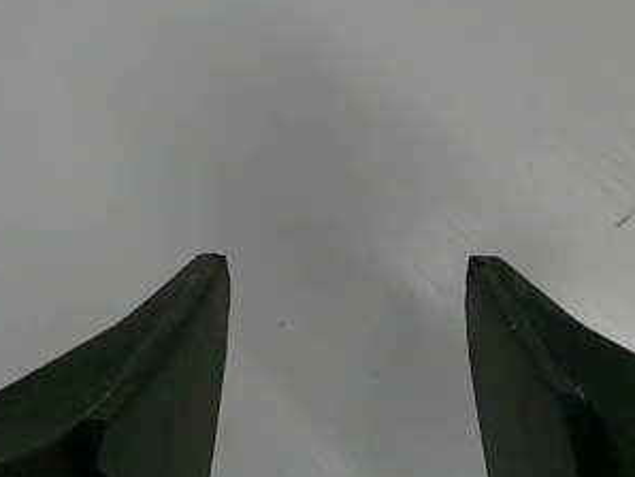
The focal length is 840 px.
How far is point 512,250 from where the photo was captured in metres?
0.363

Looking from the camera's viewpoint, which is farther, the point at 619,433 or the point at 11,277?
the point at 11,277

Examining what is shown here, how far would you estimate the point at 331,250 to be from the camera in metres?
0.379

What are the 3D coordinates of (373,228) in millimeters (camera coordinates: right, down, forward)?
(25, -5, 376)

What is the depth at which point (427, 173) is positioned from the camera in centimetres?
37.3

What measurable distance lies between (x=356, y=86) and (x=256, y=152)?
5.5 centimetres

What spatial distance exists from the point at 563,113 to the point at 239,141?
14.8cm

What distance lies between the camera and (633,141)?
1.167 ft

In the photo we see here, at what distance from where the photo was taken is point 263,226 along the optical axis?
38.6 cm

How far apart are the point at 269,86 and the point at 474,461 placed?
0.190 metres

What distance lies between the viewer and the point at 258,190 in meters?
0.388

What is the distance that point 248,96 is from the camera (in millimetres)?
392

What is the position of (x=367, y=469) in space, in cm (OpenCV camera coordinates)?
(2.2, 9.8, 37.0)

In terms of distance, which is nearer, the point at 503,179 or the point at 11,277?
the point at 503,179

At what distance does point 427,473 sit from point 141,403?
0.294 meters

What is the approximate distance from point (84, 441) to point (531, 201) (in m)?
0.311

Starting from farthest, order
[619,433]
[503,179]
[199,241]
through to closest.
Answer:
[199,241]
[503,179]
[619,433]

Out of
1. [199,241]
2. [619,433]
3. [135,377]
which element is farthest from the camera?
[199,241]

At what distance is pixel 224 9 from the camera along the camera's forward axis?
0.397 metres

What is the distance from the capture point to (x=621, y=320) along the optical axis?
0.353 meters

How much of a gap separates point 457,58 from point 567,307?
12.0 centimetres

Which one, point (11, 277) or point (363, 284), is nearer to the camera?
point (363, 284)

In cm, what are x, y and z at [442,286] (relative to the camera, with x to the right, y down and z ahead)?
(5.5, 2.0, 36.8)
